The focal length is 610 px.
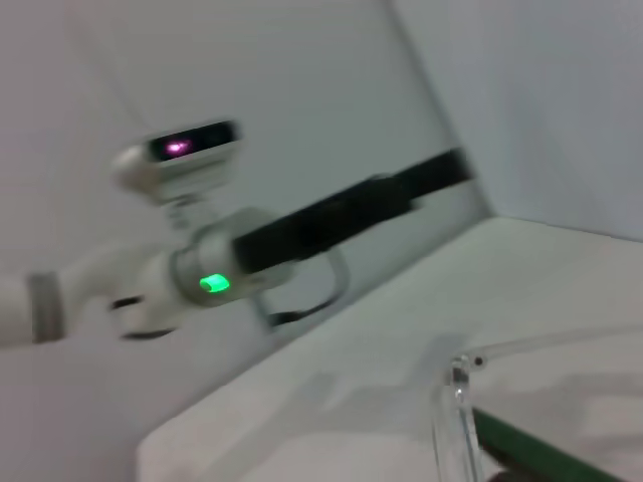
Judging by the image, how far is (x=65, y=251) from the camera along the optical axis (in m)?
0.706

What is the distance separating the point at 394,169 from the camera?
0.840 m

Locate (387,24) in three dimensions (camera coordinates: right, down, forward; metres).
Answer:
(0.077, -0.285, 0.800)

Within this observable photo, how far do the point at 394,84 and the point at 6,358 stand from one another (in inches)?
23.05

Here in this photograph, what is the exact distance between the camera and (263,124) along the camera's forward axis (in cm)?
75.9

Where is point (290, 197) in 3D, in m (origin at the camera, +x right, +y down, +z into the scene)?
(-0.049, -0.060, 0.795)

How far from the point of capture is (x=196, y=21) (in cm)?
70.4

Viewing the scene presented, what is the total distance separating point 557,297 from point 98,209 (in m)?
0.520

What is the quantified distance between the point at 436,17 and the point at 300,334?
446mm

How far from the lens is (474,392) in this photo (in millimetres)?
564

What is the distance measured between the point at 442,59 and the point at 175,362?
515mm

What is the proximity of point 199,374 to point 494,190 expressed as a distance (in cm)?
47.7

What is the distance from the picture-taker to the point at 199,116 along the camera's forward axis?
0.727 m

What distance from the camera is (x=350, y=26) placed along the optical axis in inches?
30.66

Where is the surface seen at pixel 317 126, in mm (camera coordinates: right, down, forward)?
(-13, -151, 788)

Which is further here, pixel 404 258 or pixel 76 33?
pixel 404 258

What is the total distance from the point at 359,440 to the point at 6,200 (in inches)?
17.89

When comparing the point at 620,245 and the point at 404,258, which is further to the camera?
the point at 404,258

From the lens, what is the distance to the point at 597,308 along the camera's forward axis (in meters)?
0.601

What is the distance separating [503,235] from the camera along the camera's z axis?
0.832 m

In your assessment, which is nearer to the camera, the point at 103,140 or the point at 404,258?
the point at 103,140
